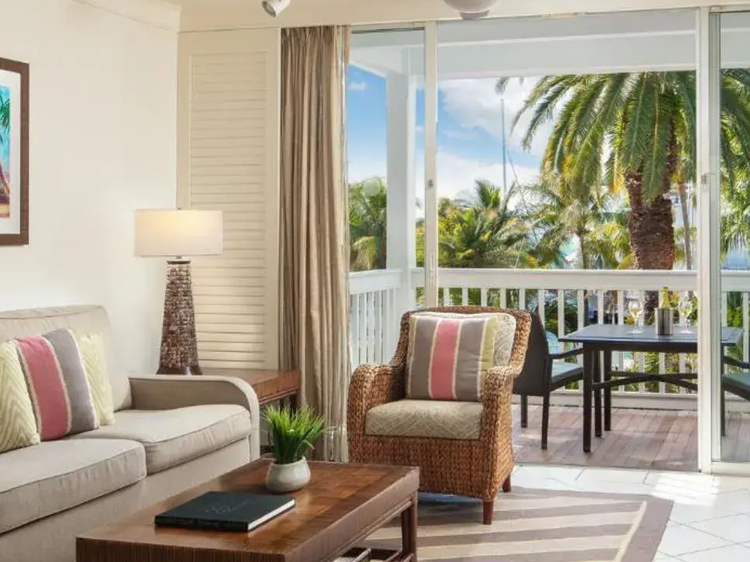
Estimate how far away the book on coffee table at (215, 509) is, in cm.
314.1
